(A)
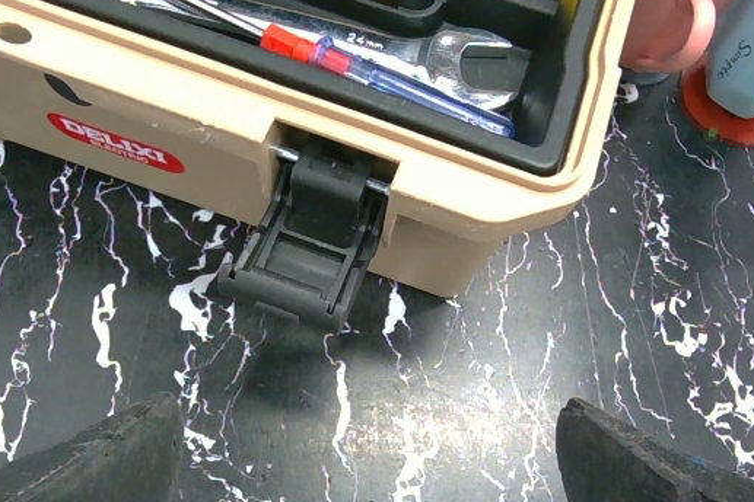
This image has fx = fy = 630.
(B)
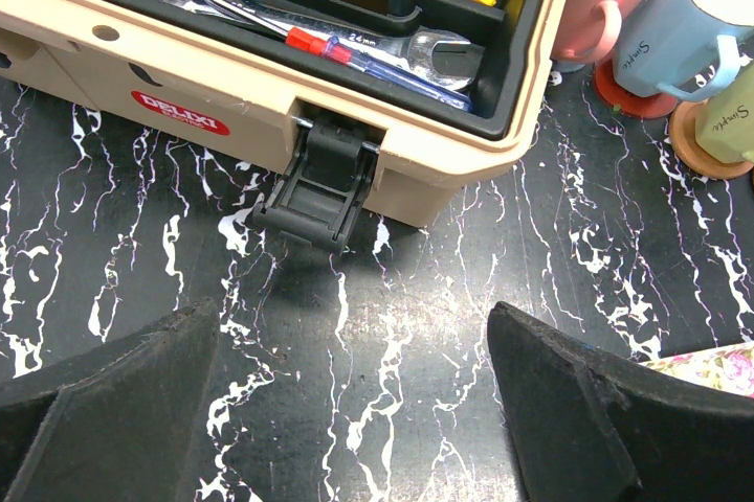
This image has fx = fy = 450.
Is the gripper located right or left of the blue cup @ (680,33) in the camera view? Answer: left
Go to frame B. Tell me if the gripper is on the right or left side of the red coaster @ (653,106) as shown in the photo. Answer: left
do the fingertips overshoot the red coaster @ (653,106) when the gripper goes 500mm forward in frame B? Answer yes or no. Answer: yes
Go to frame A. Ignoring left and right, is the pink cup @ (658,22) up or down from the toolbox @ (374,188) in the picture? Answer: up
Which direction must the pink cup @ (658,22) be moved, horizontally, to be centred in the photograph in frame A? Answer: left
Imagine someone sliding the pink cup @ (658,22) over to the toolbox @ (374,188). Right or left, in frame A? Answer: left
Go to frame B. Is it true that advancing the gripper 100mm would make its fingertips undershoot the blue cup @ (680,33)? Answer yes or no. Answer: yes
